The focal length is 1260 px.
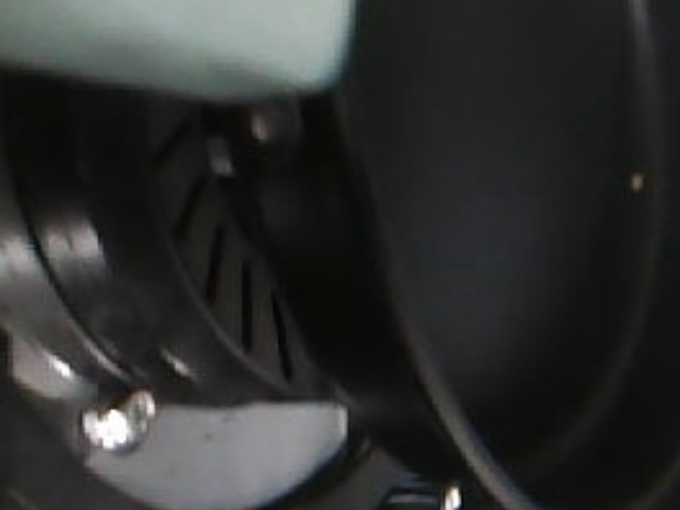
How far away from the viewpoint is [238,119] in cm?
14.8

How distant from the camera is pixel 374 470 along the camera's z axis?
0.27m

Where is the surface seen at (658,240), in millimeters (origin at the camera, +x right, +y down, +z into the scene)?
(65, -3, 257)

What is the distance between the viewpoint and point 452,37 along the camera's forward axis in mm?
213

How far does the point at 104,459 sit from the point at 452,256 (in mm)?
65

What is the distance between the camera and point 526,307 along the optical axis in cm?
22.9

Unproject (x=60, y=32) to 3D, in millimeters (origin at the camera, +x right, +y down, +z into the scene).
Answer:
(-15, -12, 69)

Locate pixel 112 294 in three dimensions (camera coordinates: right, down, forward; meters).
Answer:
(-0.035, 0.006, 0.200)

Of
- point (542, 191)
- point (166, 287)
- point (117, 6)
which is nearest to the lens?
point (117, 6)

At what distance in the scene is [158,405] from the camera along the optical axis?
220mm

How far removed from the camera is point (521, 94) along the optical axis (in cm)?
23.1

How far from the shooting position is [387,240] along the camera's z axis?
0.477 ft

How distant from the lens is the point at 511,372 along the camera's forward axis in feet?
0.73

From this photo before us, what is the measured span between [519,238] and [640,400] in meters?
0.04

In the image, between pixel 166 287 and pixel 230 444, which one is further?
pixel 230 444

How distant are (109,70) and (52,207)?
0.389 feet

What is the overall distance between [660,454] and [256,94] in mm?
143

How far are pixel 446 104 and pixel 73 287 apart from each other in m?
0.07

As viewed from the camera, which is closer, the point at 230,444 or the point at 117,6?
the point at 117,6

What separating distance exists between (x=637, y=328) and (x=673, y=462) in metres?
0.04

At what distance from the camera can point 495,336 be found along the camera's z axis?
22.0 cm

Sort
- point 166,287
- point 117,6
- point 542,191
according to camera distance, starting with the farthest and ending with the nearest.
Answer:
point 542,191, point 166,287, point 117,6
